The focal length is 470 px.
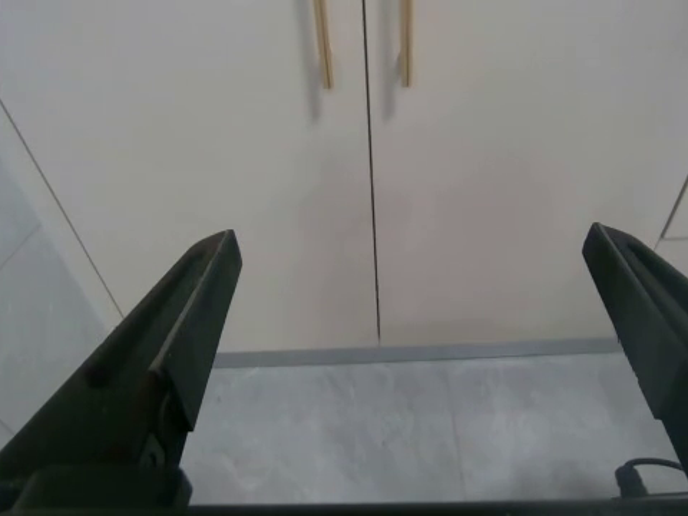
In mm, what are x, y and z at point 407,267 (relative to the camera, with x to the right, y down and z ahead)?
(91, 13, 653)

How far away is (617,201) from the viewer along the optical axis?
574mm

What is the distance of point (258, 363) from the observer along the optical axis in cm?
87.4

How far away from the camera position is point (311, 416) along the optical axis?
79.5 centimetres

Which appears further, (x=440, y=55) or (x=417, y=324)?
(x=417, y=324)

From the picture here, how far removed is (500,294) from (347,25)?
43.4cm

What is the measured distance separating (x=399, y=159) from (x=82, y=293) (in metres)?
0.483

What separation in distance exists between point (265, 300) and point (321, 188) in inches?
8.28

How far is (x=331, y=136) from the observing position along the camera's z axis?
1.731ft

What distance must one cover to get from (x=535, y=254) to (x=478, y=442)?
0.324 m

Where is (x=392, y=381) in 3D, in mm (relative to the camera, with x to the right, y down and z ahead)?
(87, 223, 833)

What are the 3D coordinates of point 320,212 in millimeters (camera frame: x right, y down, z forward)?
(-29, -57, 594)

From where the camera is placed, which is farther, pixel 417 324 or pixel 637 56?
pixel 417 324

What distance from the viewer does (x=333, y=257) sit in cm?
64.2

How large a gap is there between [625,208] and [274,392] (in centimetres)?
63.2

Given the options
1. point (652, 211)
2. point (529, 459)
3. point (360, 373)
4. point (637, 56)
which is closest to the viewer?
point (637, 56)

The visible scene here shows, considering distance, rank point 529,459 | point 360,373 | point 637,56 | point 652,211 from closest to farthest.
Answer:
1. point 637,56
2. point 652,211
3. point 529,459
4. point 360,373

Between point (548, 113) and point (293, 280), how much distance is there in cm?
39.2

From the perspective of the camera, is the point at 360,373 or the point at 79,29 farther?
the point at 360,373

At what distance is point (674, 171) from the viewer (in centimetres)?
54.4

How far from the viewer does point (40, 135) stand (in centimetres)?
53.1

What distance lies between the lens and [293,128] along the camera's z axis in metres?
0.522

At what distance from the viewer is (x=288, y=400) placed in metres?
0.823
